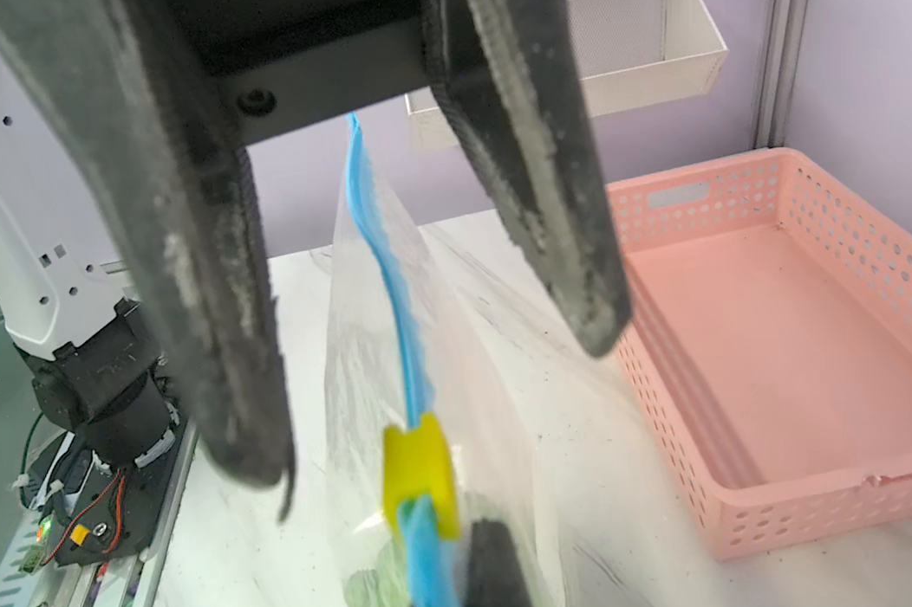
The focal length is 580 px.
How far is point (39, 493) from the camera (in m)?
0.49
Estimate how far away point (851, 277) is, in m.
0.55
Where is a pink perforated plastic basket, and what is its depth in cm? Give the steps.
Location: (811, 366)
Opposite edges: (823, 169), (906, 518)
Span in pixels = sqrt((906 - 823)^2 + (518 - 169)^2) = 359 px
True span: about 30.1 cm
Distance from the camera = focal length * true span / span in pixels = 580 * 30.1 / 359 = 48.6 cm
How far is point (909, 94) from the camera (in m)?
0.59
